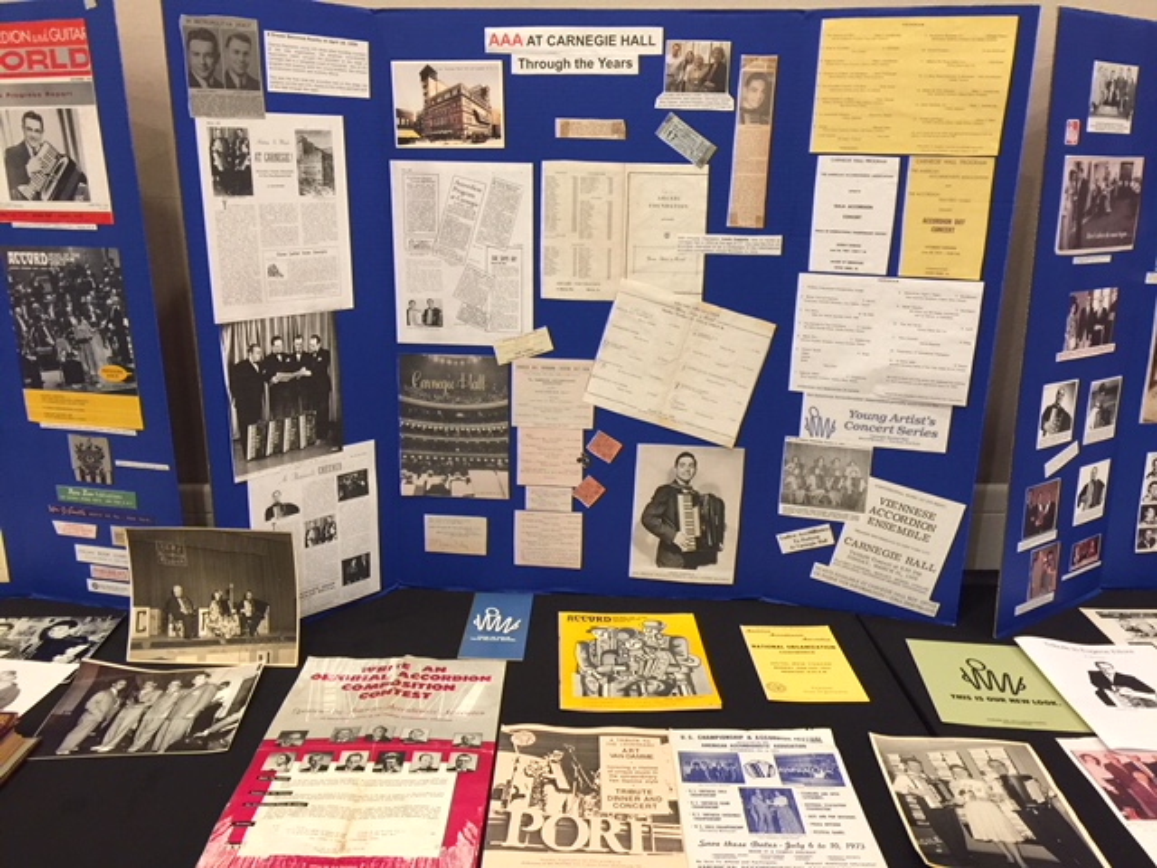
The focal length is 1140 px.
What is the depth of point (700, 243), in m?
1.519
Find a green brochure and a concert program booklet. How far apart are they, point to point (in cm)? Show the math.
Green brochure: at (991, 688), depth ≈ 147.5 cm
Concert program booklet: at (633, 662), depth ≈ 151.4 cm
Difference in the image plane ≈ 46.1 cm
Depth difference = 151.4 − 147.5 = 3.9 cm
Straight-line distance = √(difference in the image plane² + depth difference²) = √(46.1² + 3.9²) = 46.3 cm
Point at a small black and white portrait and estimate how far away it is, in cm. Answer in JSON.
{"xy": [1056, 415], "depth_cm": 155.1}
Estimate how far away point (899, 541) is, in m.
1.589
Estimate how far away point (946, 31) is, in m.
1.410
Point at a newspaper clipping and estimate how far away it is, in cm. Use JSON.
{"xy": [275, 216], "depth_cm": 145.3}
